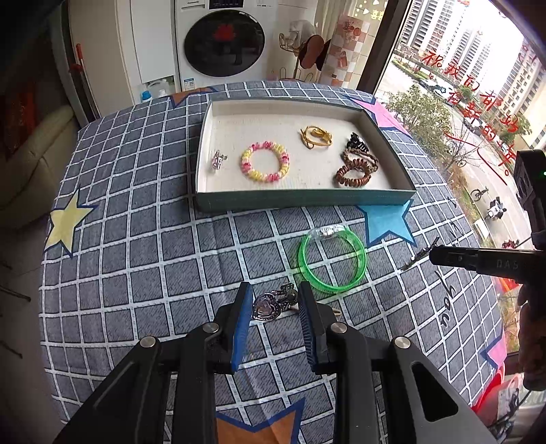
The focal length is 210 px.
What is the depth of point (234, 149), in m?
0.280
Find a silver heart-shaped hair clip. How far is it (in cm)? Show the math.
Position in the image: (267, 308)
Opposite edges: (268, 292), (279, 315)
Apparent span = √((279 - 268)² + (315 - 292)²) = 25 px
Physical span ≈ 1.6 cm
Depth = focal length × physical span / apparent span = 210 × 1.6 / 25 = 13.4 cm
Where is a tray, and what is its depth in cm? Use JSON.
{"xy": [307, 202], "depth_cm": 24.2}
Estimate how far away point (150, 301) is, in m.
0.180
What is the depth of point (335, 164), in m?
0.289
